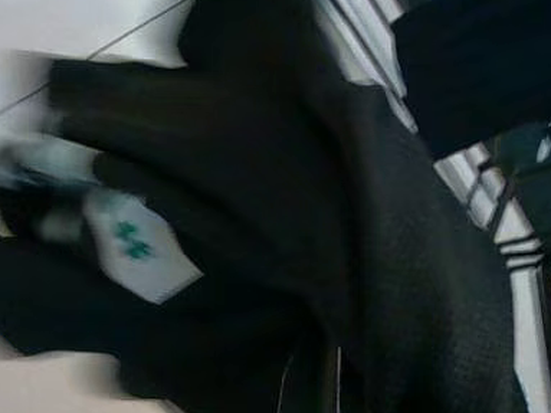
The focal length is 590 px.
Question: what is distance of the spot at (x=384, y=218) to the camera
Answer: 6.9 centimetres

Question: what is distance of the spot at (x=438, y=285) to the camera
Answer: 6.6 centimetres

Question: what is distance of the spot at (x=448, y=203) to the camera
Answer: 7.8 centimetres

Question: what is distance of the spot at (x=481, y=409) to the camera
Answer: 6.3 centimetres

